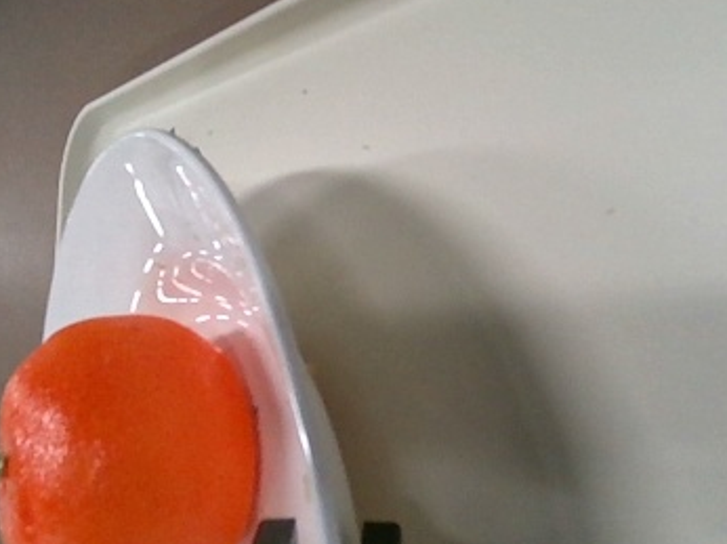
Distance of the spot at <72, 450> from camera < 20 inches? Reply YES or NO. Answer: YES
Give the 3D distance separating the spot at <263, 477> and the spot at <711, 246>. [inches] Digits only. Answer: 4.5
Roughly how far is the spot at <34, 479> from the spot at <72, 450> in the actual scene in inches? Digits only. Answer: 0.4
